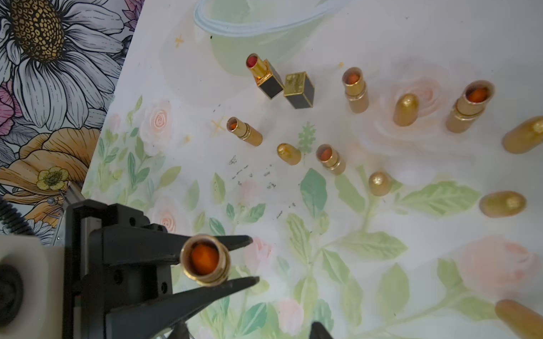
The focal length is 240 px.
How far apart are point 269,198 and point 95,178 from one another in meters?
0.430

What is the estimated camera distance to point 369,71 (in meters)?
0.285

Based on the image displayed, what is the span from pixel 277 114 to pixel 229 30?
161mm

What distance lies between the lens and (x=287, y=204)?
0.298 metres

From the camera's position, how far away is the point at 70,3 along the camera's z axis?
17.74 inches

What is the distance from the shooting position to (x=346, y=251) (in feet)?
0.854

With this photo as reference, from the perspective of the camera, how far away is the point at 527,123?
0.198m

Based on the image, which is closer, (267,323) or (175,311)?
(175,311)

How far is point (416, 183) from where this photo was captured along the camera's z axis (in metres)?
0.246

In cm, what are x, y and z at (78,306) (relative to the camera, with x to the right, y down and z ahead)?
(-10.4, 6.9, 11.3)

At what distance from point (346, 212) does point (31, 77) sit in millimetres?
602

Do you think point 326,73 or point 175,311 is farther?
point 326,73

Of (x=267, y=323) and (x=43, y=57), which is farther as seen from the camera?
(x=43, y=57)

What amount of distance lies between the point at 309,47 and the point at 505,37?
0.178 metres

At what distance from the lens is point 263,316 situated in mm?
286

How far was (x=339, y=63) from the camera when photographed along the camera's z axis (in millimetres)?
301

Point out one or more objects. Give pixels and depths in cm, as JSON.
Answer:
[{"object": "gold lipstick", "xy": [205, 259], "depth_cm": 11.8}, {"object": "table", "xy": [468, 28], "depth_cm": 25.4}]

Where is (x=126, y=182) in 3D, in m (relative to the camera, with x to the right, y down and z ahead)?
(-0.289, 0.025, 0.447)
